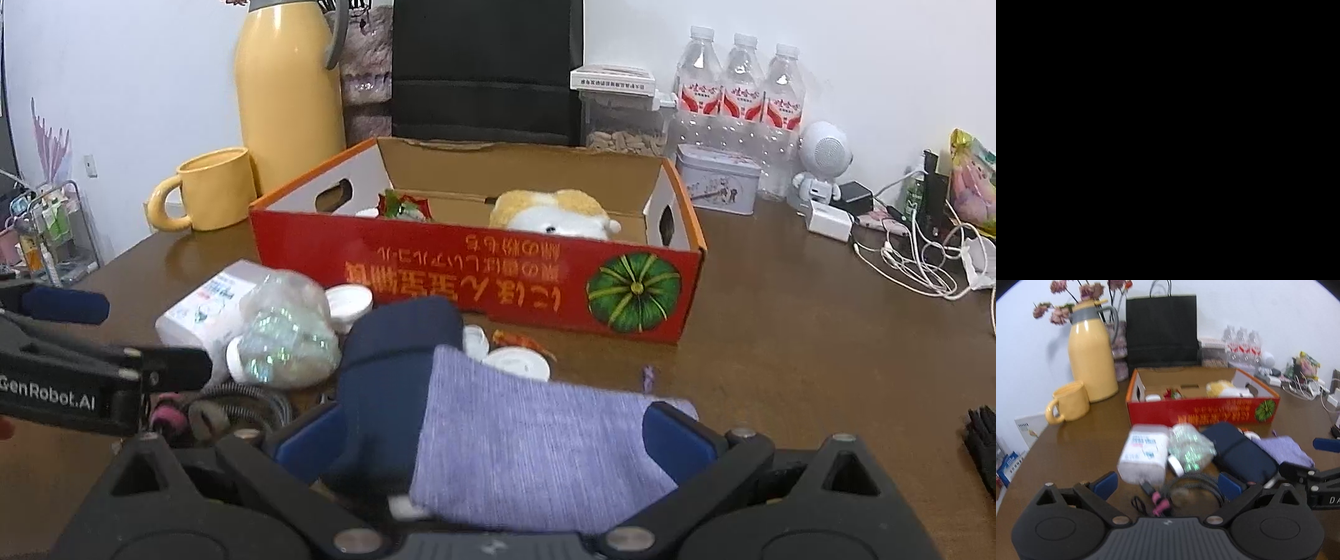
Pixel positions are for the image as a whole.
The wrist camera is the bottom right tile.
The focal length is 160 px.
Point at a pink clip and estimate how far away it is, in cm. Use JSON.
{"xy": [1160, 506], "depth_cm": 16.9}
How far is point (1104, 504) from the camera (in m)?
0.071
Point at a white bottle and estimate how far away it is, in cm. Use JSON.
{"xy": [1144, 452], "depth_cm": 20.9}
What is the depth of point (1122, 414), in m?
0.374
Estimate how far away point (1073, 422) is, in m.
0.358
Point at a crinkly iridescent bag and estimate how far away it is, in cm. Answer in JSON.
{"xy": [1190, 448], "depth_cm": 20.5}
